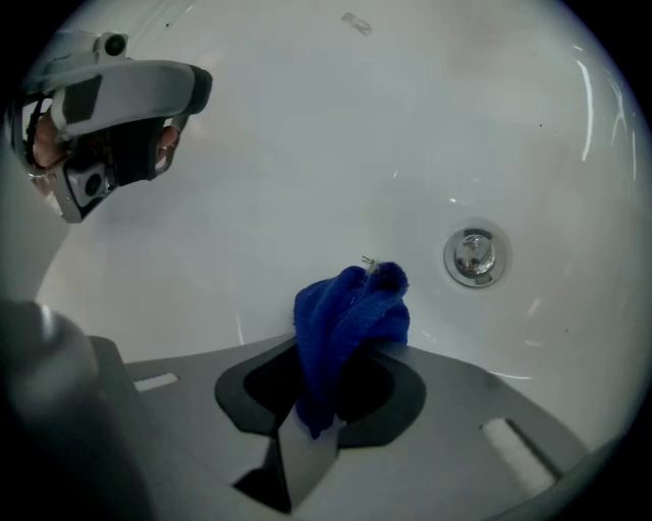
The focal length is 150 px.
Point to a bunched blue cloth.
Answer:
(351, 306)

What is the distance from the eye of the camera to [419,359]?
58 millimetres

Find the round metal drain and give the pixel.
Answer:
(473,254)

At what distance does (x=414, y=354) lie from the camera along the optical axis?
6.3 cm

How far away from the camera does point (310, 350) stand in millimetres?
77

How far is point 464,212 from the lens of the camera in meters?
0.142

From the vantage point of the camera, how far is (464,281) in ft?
0.432

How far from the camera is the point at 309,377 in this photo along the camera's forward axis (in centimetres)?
7.4
